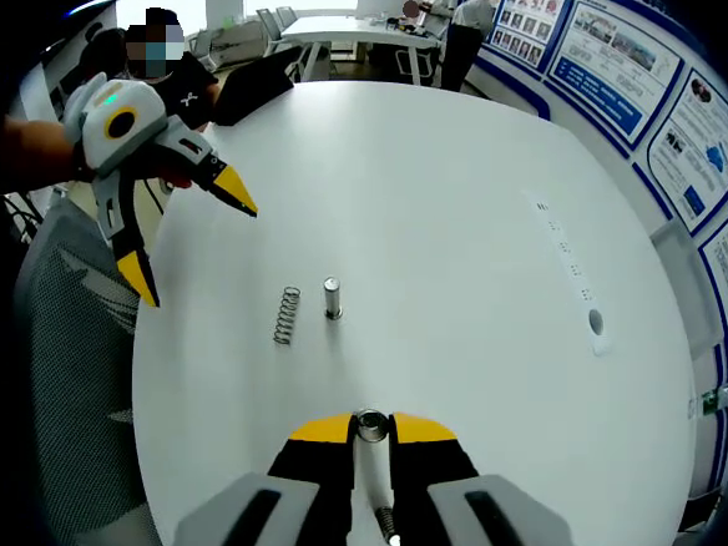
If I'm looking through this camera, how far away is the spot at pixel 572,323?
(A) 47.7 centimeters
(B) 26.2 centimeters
B
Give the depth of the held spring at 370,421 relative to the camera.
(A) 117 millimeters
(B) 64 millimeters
A
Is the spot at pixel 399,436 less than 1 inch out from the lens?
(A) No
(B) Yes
A
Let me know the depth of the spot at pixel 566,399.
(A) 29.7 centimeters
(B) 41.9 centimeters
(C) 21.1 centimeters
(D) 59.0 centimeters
C
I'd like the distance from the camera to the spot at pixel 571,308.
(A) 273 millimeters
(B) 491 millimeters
A
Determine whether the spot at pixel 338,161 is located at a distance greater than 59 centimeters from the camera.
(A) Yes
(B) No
B
